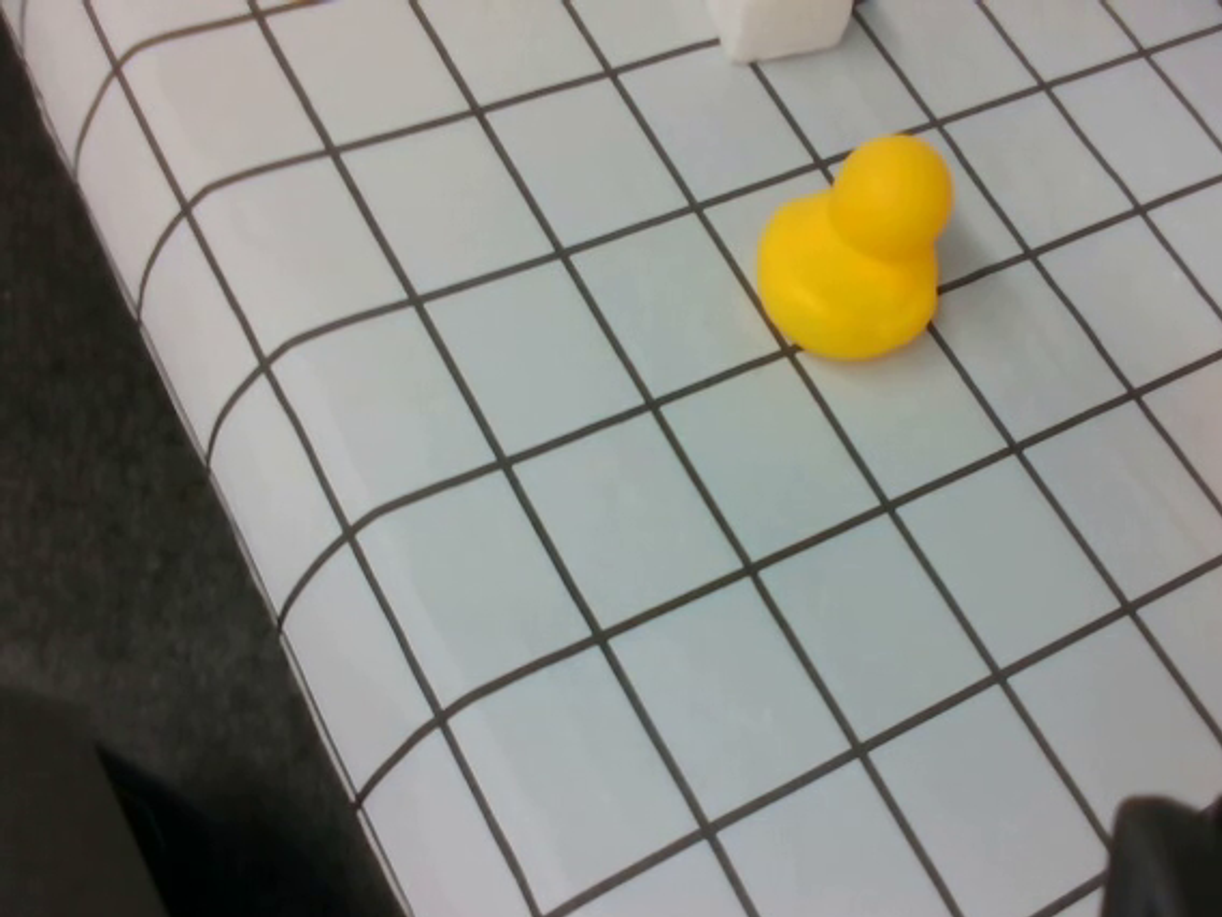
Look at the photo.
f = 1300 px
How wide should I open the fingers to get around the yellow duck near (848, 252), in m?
Roughly 0.051 metres
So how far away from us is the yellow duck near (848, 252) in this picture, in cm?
Roughly 38.1 centimetres
